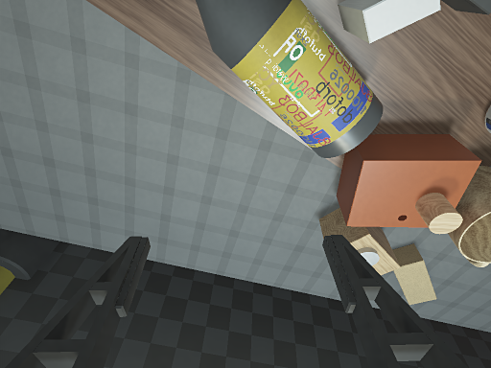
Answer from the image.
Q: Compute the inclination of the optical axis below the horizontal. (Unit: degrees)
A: 54°.
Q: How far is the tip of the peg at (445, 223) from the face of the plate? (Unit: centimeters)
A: 3 centimeters.
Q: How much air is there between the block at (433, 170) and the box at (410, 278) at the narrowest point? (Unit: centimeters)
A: 8 centimeters.
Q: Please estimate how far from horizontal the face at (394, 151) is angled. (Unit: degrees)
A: 90°.
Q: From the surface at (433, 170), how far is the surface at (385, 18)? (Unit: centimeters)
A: 14 centimeters.
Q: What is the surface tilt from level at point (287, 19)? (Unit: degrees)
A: 36°.
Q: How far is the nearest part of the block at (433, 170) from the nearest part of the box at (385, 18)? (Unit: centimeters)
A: 10 centimeters.
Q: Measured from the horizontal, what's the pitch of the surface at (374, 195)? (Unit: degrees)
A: 0°.
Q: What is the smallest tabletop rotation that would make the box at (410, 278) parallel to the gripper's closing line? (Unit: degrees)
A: 58°.
